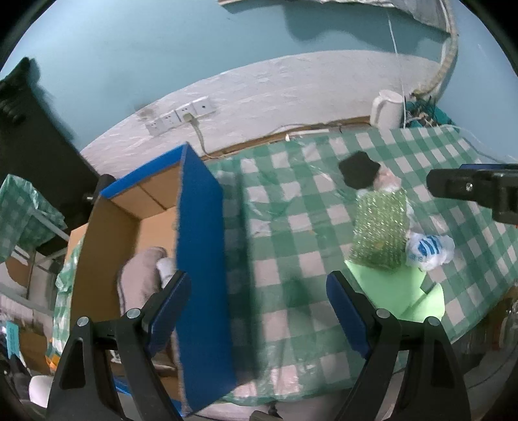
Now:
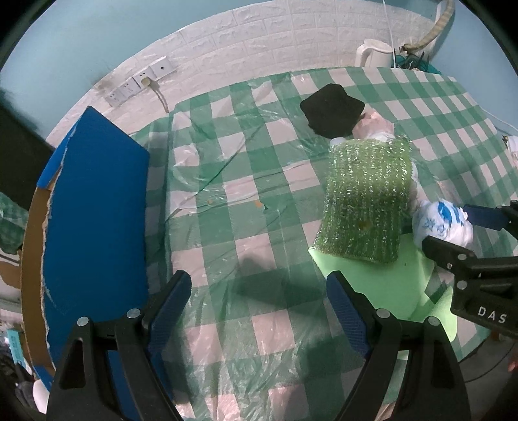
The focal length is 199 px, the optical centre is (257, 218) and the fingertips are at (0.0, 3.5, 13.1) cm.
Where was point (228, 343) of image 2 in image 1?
[292, 324]
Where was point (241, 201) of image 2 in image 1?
[301, 229]
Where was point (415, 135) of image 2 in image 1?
[415, 183]
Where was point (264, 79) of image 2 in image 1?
[310, 139]
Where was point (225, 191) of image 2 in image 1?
[289, 222]
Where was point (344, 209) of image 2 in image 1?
[366, 235]
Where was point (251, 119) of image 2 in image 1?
[302, 171]
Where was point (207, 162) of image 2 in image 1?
[275, 201]
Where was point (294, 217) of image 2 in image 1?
[335, 241]
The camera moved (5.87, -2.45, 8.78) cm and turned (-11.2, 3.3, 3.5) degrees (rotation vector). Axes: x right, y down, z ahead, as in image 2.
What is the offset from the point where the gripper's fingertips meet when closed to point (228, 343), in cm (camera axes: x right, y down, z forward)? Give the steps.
Same point in image 1: (292, 324)
Lens distortion: too large to triangulate
Estimated depth ≈ 13.7 cm
Right of the camera ≈ -2.4 cm
Down from the camera ≈ 10.2 cm
From the fingertips = (right, down, depth) - fingertips = (-2.4, 10.2, 13.7) - (0.0, 3.5, 13.1) = (-2.4, 6.7, 0.6) cm
Is that point where the fingertips would close? no
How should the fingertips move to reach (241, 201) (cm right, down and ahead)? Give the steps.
Same point in image 1: (301, 229)
Lens distortion: small
Corrected for the turn = (301, 229) rotated by (11.2, -3.3, -3.5) degrees = (289, 188)
Parallax in x = 289 - 241 = 48 px
Pixels from centre = 289 - 257 = 32 px
Depth = (focal length · move right - pixels from centre · move ahead) / parallax = (199 · 5.87 - 32 · 8.78) / 48 = (1168.13 - 280.96) / 48 = 887.17 / 48 = 18.5 cm
Right of the camera = (x - centre x) · depth / focal length = (241 - 257) · 18.5 / 199 = -1.5 cm
Down from the camera = (y - centre y) · depth / focal length = (201 - 218) · 18.5 / 199 = -1.6 cm
From the fingertips = (right, down, depth) - fingertips = (-1.5, -1.6, 18.5) - (0.0, 3.5, 13.1) = (-1.5, -5.1, 5.4) cm
Is that point where the fingertips would close? no
